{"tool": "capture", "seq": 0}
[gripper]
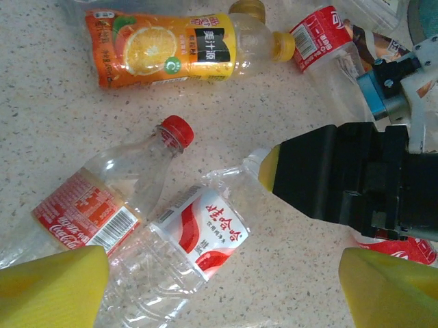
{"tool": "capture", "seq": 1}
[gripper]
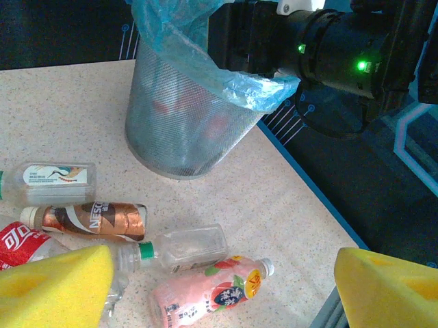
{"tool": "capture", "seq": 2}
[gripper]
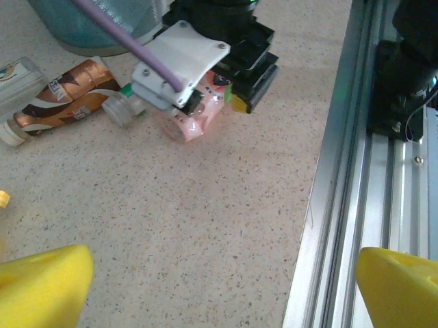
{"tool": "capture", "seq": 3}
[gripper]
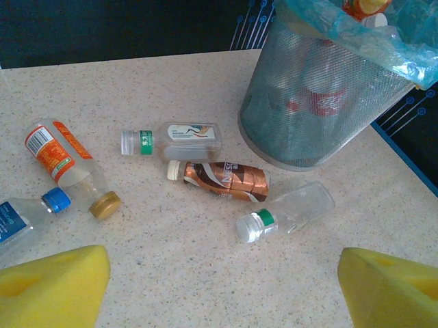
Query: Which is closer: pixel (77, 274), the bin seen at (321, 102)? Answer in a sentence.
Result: Pixel (77, 274) is nearer.
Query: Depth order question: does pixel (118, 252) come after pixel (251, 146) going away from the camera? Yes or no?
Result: No.
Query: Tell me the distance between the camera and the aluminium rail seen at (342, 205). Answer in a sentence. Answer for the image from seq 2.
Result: It's 31.8 cm away.
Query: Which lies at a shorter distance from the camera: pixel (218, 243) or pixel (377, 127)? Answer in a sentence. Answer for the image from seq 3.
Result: Pixel (218, 243) is closer.
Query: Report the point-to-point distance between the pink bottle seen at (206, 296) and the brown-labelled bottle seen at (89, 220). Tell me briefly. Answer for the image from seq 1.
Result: Just about 19.3 cm.
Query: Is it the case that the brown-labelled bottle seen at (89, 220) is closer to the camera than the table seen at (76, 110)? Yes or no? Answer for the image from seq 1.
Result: Yes.
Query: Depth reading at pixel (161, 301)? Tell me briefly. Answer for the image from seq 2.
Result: Maybe 26.9 cm.
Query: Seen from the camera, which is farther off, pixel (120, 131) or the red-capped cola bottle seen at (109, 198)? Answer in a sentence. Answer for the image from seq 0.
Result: That would be pixel (120, 131).
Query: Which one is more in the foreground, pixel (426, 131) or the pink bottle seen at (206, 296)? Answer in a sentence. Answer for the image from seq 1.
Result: That's the pink bottle seen at (206, 296).
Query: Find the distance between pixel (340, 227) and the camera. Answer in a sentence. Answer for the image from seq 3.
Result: It's 48.5 cm away.
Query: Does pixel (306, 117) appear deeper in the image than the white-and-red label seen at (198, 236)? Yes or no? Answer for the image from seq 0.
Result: Yes.
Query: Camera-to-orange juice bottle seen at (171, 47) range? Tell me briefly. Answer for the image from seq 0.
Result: 22.2 cm.
